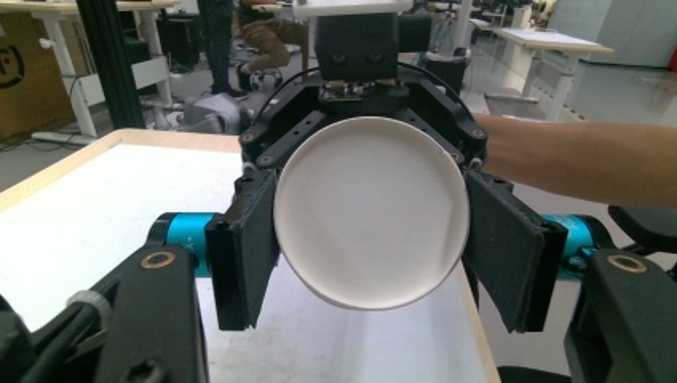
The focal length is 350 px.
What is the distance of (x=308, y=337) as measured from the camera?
0.273m

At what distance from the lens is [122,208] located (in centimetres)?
40.9

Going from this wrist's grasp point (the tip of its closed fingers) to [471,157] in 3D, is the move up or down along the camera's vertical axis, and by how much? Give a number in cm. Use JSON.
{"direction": "up", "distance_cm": 2.4}

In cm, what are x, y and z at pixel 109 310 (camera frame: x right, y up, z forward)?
(-4.2, -2.2, 6.4)

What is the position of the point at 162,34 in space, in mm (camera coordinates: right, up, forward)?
(-1647, 1466, 3204)

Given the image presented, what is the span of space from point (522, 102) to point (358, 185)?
3.513 metres

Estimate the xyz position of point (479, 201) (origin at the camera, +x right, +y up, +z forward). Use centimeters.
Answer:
(3.6, -0.3, 8.8)

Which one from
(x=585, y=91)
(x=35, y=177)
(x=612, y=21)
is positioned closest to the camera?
(x=35, y=177)

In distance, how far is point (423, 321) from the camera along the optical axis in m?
0.293

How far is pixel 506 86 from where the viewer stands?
3438mm

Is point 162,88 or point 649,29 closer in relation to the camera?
point 162,88

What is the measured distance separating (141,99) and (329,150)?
273.0 cm

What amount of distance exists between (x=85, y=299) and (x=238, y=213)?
0.104 feet

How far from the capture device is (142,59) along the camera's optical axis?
2239 mm

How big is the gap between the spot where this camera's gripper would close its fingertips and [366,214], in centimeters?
2.7

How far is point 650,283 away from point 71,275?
1.299 feet

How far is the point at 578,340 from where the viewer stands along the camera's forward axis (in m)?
0.069

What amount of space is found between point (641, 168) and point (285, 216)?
35.5cm

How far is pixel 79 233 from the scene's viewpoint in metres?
0.363

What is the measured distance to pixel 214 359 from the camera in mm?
251

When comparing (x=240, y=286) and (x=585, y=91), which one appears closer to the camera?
(x=240, y=286)

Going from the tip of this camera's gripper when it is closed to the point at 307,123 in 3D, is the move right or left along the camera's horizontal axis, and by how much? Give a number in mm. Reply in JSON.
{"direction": "left", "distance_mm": 26}

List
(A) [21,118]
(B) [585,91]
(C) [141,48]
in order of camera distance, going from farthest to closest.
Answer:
(B) [585,91] → (C) [141,48] → (A) [21,118]

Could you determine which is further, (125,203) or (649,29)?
(649,29)

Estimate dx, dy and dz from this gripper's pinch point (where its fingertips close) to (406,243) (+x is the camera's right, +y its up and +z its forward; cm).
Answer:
(0.7, -0.5, -2.7)

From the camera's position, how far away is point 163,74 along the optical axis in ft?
7.573

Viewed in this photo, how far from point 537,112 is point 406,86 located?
3167 millimetres
